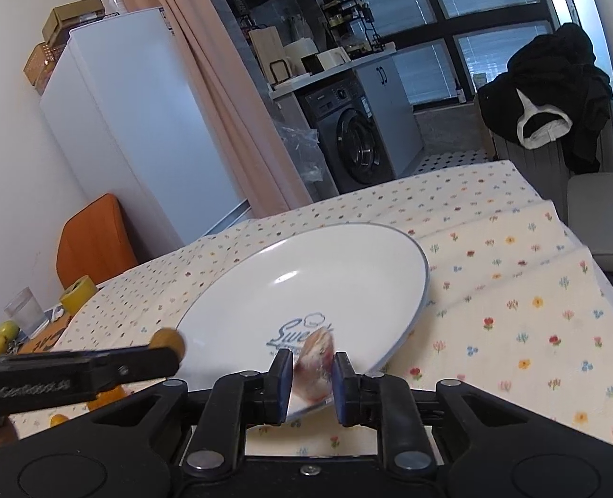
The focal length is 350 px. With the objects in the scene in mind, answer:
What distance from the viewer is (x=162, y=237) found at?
1.135 meters

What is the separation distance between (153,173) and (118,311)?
26.37 inches

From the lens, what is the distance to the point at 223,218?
1.248m

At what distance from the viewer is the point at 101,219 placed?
1.127m

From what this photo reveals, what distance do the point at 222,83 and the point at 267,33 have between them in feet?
1.979

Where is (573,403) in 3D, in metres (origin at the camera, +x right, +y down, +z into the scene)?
(0.136, 0.075, 0.128)

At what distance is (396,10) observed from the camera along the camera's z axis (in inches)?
86.97

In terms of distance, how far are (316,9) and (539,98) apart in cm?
224.3

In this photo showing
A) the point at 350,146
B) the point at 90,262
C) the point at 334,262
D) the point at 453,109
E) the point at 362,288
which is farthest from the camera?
the point at 453,109

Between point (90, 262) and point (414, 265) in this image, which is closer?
point (414, 265)

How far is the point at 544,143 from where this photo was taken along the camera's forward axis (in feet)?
2.703

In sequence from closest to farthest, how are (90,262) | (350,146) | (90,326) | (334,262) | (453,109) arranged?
(334,262), (90,326), (90,262), (350,146), (453,109)

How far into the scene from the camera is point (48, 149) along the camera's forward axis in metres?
1.169

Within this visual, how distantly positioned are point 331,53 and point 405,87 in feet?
3.239

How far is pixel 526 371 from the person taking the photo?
0.524 ft

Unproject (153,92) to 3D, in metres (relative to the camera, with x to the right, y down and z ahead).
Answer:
(-0.510, -0.531, 1.025)

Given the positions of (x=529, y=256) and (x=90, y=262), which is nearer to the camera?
(x=529, y=256)

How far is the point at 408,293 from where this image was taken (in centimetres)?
22.3

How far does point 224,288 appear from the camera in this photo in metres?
0.326

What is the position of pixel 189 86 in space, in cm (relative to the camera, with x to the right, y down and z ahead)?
(-41.9, -59.1, 112.9)

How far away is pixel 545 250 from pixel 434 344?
0.126 meters

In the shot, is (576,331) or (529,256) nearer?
(576,331)

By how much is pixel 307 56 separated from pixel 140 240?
4.908ft
